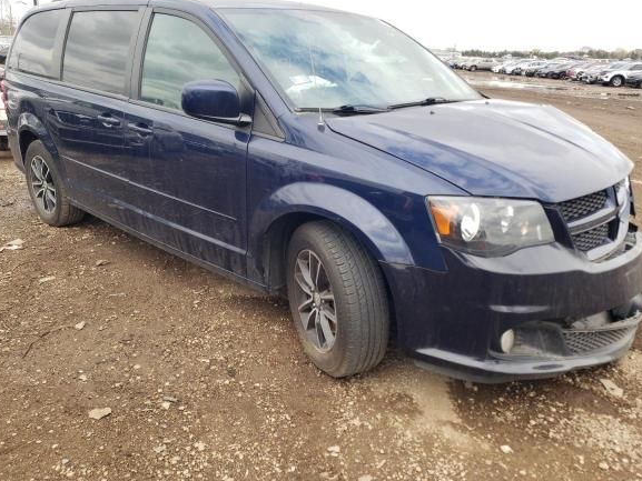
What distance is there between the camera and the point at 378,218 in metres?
2.34

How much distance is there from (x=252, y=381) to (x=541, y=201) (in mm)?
1604

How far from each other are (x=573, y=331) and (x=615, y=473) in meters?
0.56

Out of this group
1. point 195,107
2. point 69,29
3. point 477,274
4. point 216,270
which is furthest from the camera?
point 69,29

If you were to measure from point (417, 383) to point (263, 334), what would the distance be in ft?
3.12

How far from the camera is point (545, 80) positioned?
1690 inches

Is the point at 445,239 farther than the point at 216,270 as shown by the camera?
No

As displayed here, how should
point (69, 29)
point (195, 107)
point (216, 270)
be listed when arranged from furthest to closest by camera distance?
1. point (69, 29)
2. point (216, 270)
3. point (195, 107)

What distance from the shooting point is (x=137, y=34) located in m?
3.54

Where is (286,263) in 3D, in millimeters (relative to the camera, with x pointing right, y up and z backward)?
(-182, -124, -2957)

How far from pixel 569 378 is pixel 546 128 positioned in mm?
1260

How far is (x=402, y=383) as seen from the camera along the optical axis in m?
2.76

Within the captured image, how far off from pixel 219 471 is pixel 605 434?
5.33 ft

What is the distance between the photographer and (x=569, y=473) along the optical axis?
2.18 metres

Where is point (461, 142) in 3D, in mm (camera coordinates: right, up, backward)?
(622, 434, -2462)

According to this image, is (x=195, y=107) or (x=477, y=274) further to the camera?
(x=195, y=107)

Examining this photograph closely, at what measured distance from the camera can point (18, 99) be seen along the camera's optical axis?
4864 mm

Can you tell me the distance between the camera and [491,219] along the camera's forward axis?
2172mm

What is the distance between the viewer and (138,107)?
348 centimetres

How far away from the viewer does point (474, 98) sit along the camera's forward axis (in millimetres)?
3540

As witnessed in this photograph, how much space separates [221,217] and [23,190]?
14.8 feet

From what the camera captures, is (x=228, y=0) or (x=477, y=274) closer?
(x=477, y=274)

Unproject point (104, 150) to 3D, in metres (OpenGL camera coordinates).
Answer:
(-1.50, 0.62, -3.85)
